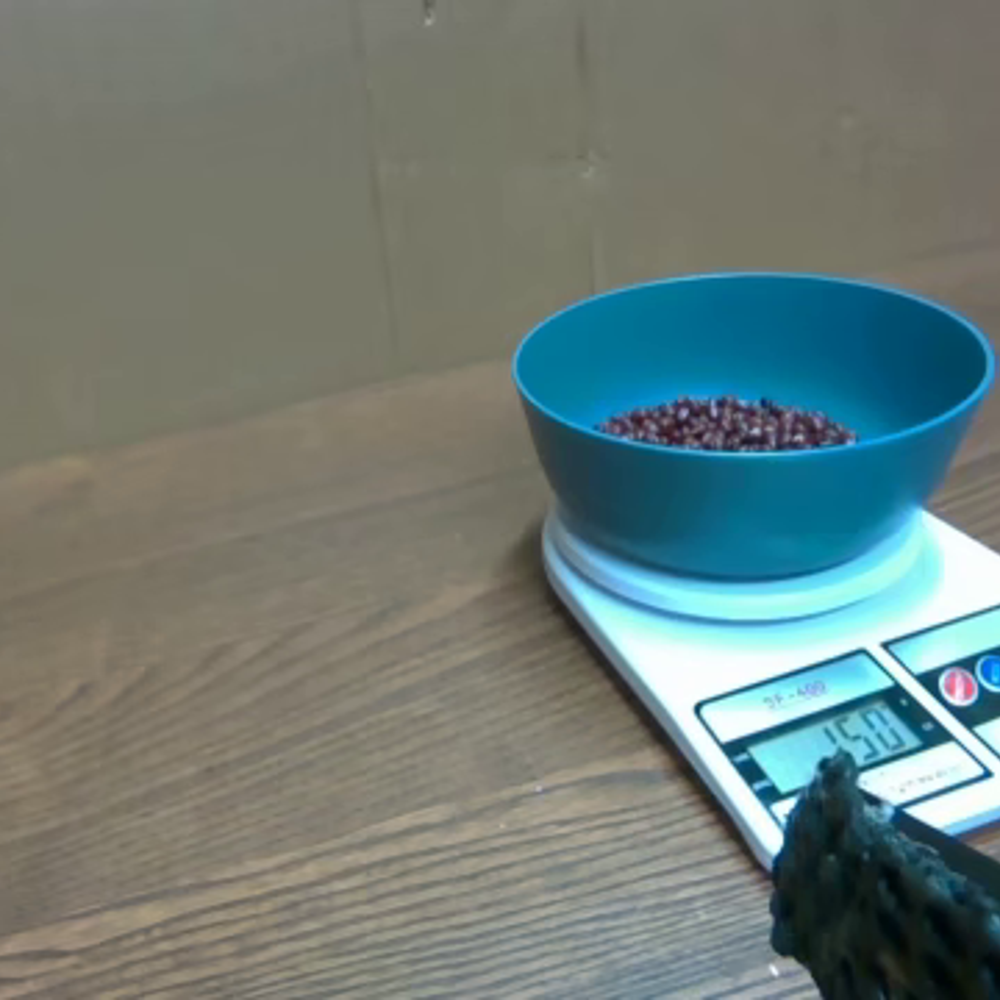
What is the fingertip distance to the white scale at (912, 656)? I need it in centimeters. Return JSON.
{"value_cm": 27.7}
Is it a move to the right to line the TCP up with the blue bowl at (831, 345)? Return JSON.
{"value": true}
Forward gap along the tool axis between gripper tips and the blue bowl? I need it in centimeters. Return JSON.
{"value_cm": 30.8}
